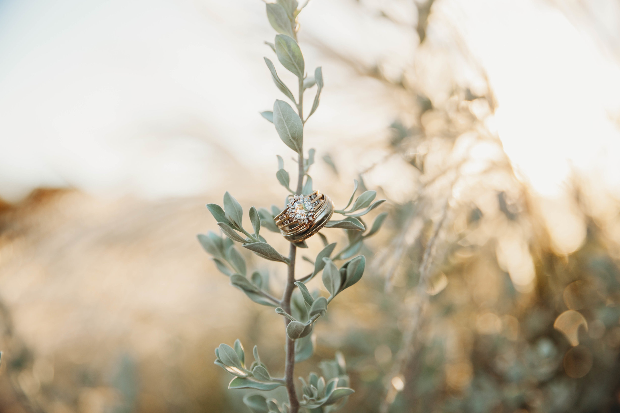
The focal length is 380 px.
Looking at the picture, what's the actual width of the diamond cluster ring at pixel column 304, row 216? Measure in centimetres. Return JSON. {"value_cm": 2.2}
How wide does the hand have to open to take the sage green leaf at pixel column 288, row 125? Measure in centimetres. Return JSON. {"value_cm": 0.9}
If you measured the sage green leaf at pixel column 288, row 125 with a tape, what would you get along its longest side? Measure in centimetres. Return JSON. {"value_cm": 1.9}
